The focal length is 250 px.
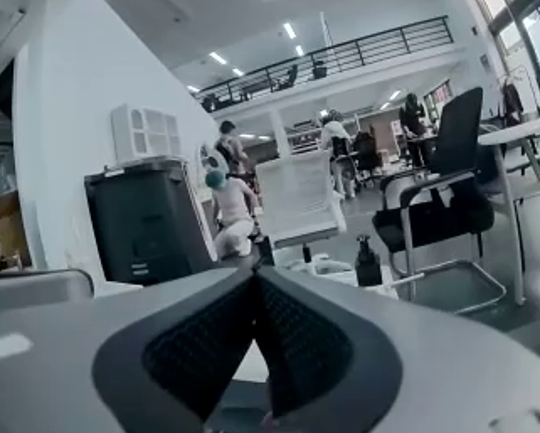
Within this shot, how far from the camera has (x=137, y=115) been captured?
2513mm

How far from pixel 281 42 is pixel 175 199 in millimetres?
5991

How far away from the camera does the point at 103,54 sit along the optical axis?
7.191ft

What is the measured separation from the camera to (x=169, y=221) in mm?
1371

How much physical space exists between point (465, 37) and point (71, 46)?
663.7 cm

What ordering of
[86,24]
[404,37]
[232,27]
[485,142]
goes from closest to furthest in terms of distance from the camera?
[485,142]
[86,24]
[404,37]
[232,27]

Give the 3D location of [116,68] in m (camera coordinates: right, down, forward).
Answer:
(-1.909, -1.724, 2.422)

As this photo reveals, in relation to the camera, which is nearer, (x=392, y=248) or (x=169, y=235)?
(x=392, y=248)

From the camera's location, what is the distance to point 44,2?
838 mm

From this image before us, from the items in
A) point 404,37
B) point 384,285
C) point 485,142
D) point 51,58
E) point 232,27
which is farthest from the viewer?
point 232,27

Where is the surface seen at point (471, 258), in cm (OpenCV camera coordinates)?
(118.1, 31.1, 133.5)

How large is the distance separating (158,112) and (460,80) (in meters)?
6.409

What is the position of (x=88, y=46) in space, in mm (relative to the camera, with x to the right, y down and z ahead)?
(-2034, -1749, 1958)

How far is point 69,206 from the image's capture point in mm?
1185

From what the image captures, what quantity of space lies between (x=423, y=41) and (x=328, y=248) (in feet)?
17.905

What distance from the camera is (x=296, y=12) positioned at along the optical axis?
198.40 inches

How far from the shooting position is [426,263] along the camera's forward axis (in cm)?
153.8

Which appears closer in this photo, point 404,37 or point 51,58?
point 51,58

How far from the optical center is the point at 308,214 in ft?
5.066

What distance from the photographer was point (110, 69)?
7.594ft

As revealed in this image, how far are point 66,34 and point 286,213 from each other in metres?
1.828

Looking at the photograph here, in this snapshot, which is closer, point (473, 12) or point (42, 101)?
point (42, 101)

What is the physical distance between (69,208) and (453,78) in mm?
7371
